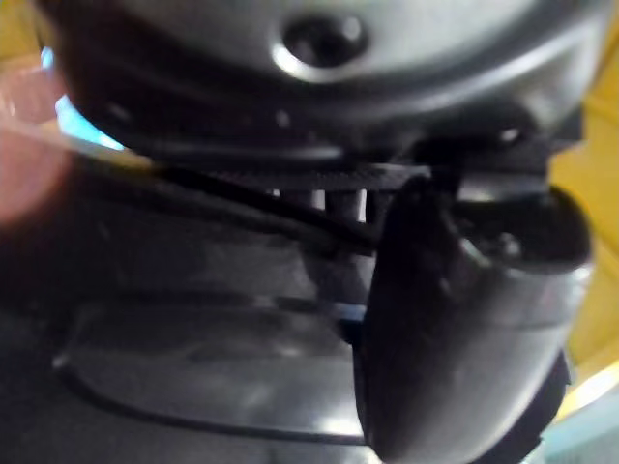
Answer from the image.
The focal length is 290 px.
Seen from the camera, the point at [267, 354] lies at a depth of 91mm.
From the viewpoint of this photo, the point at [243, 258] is 89mm away.
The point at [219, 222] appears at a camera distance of 87mm.
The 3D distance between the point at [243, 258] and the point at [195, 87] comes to 51mm.
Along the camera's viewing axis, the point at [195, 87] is 48mm out.
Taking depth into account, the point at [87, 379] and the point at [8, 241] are 43mm apart.
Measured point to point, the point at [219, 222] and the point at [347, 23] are 62mm apart.
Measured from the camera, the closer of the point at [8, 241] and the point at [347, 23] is the point at [347, 23].
